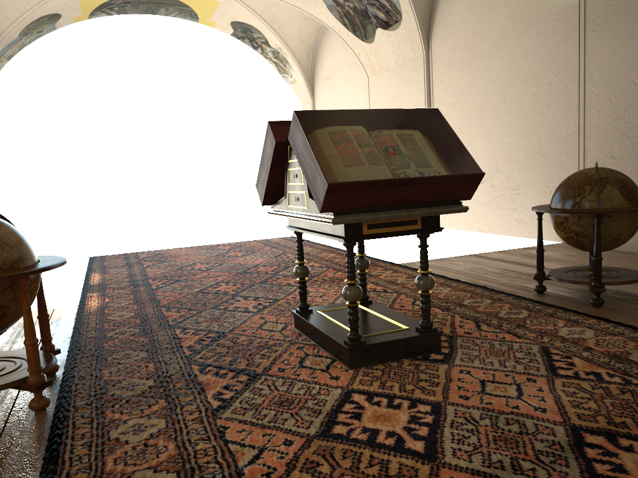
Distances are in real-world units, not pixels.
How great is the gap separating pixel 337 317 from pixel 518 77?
25.4 ft

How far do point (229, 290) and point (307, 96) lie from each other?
14.8 meters

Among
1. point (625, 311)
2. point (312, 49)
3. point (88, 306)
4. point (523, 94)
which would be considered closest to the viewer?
point (625, 311)

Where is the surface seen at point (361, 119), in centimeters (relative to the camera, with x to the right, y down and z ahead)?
(32, -99, 419)

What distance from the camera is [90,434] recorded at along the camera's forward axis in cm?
333

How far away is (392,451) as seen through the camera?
290cm

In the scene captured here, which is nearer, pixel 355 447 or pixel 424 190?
pixel 355 447

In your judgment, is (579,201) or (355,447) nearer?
(355,447)

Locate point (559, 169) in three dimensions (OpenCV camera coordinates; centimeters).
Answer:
(430, -144, 987)

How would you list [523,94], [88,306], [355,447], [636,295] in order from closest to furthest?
[355,447] < [636,295] < [88,306] < [523,94]

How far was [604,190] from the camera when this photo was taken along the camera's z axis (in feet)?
18.1

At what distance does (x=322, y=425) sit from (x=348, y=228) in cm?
142

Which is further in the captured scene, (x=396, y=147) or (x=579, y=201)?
(x=579, y=201)

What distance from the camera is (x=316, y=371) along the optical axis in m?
4.15

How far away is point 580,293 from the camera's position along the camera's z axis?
242 inches

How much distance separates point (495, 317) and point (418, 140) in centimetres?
210

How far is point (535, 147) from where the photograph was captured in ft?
34.0

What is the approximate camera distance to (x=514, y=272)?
24.7 feet

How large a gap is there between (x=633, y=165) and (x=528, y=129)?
2474 millimetres

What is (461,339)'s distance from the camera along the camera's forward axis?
4.70 meters

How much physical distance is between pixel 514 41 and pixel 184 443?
397 inches

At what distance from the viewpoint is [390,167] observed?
3.87m

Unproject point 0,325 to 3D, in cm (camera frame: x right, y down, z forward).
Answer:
(-218, 52, 379)
